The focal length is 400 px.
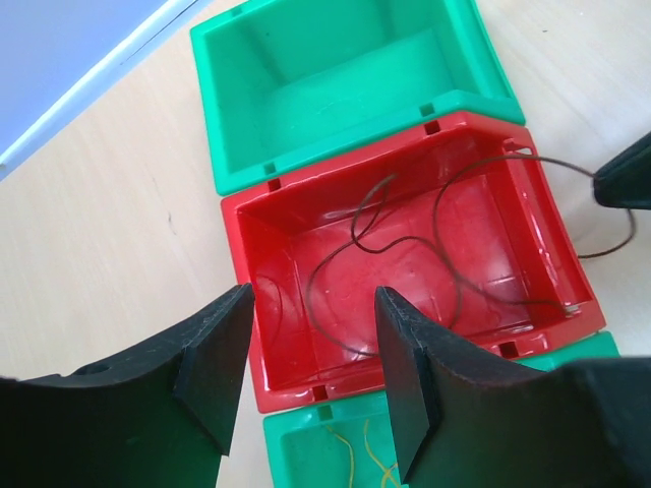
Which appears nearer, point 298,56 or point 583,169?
point 583,169

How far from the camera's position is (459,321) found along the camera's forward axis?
250 mm

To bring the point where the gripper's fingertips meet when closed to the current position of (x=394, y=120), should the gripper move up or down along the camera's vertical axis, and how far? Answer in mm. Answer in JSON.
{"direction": "up", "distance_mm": 83}

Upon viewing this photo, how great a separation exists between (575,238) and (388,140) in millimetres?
135

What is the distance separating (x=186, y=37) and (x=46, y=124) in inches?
7.04

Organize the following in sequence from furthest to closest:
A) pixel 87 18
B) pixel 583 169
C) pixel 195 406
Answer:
pixel 87 18 → pixel 583 169 → pixel 195 406

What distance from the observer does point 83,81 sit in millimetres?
396

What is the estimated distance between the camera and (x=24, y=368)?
0.350 m

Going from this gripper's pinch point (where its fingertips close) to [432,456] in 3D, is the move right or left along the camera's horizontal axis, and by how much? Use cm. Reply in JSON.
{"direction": "right", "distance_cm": 2.6}

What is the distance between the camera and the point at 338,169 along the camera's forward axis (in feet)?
0.692

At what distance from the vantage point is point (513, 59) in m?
0.273

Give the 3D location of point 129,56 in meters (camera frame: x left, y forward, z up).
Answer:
(0.195, 0.386, 0.190)

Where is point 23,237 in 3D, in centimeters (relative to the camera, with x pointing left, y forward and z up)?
(29.3, 37.8, 1.2)

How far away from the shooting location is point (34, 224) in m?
0.377

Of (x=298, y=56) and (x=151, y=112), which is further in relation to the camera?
(x=151, y=112)

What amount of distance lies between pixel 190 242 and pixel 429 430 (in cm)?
28.2

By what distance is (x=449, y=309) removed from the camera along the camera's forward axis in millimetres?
253

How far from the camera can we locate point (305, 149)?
0.216 m

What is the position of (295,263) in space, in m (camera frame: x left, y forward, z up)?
(0.024, 0.285, -0.010)

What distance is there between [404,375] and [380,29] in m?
0.260

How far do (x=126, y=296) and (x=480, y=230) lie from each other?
282mm

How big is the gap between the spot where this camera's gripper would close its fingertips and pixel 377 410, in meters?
0.073

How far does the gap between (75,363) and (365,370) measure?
27.6cm

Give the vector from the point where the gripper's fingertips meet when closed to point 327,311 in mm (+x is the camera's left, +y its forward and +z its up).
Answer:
(-5, 126, -27)

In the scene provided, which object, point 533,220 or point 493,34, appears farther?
point 493,34

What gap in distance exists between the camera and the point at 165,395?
75 mm

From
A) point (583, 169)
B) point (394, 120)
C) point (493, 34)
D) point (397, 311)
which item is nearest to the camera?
point (397, 311)
